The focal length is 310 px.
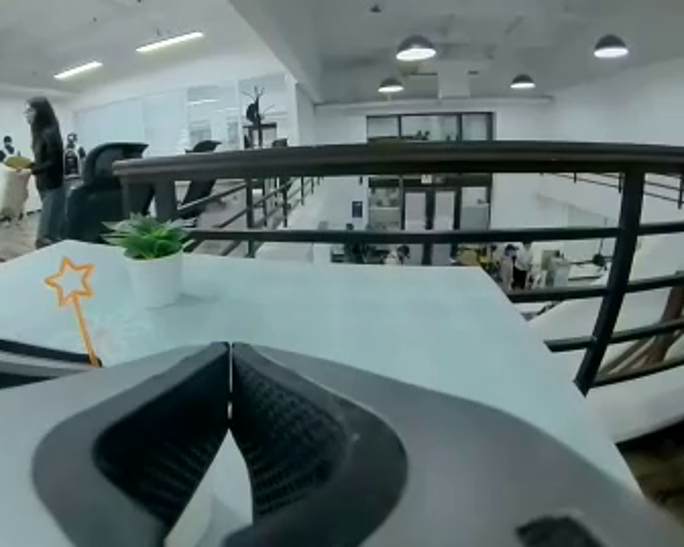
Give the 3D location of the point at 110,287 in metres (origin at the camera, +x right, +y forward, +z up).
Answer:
(-0.454, 0.513, -0.053)

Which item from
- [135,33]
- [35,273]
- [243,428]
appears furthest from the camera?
[135,33]

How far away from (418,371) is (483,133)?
719.5cm

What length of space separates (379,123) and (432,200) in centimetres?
232.4

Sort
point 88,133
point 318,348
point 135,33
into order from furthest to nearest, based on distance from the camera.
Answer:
1. point 88,133
2. point 135,33
3. point 318,348

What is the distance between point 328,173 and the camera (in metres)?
0.738

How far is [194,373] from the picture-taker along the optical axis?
9.0 cm

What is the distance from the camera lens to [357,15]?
13.252ft

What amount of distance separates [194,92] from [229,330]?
5206mm

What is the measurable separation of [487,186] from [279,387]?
8537mm

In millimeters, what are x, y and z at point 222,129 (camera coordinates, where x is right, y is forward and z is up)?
(-1883, 4395, 2362)

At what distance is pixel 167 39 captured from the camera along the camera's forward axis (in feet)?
11.010

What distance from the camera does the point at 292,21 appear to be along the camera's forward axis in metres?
2.667

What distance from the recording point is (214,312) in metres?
0.490

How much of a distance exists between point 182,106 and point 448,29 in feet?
16.990

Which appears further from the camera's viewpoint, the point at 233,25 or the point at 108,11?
the point at 233,25

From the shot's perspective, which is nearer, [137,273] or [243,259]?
[137,273]

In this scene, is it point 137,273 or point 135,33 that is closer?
point 137,273

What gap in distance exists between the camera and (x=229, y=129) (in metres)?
4.420

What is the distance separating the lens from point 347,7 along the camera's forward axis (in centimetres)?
374.8

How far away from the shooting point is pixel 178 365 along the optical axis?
0.091m

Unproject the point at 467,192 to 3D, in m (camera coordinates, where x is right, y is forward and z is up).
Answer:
(3.132, 7.576, 1.848)

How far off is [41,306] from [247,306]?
39.9 centimetres
